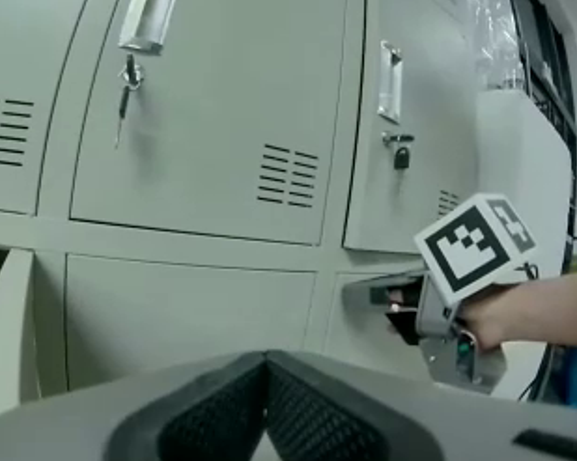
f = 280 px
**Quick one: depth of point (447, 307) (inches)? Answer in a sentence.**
From where the picture was taken, point (447, 307) is about 8.3 in away.

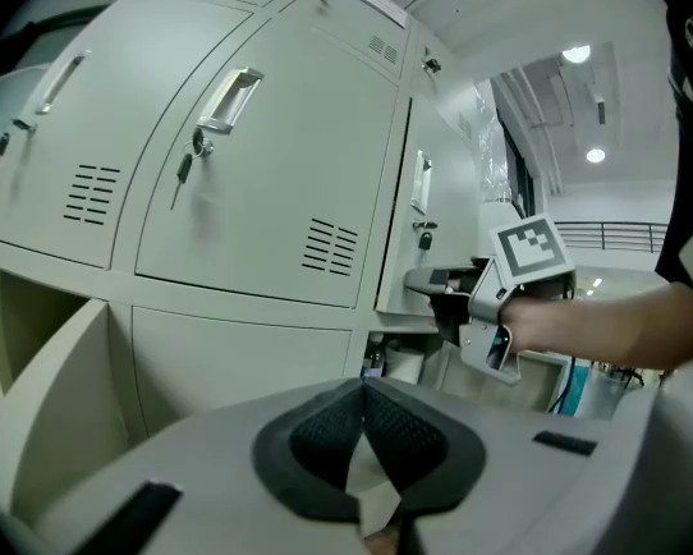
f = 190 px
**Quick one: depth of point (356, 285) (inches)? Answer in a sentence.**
From where the picture was taken, point (356, 285) is about 10.2 in away.

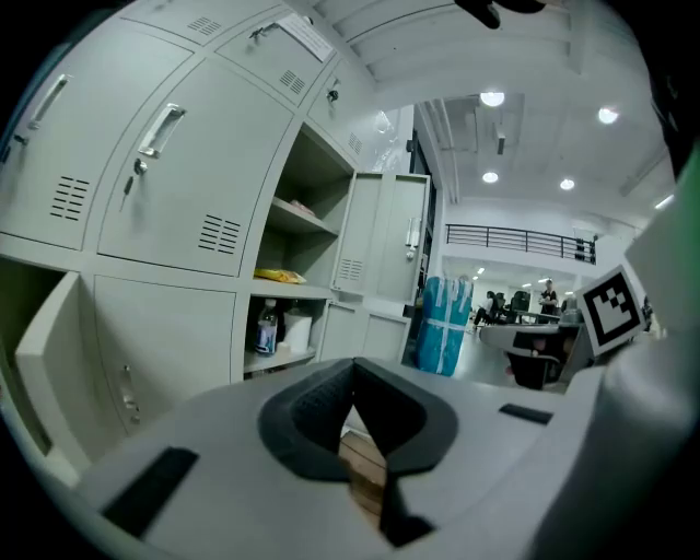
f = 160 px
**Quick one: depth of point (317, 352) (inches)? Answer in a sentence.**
From where the picture was taken, point (317, 352) is about 19.8 in away.

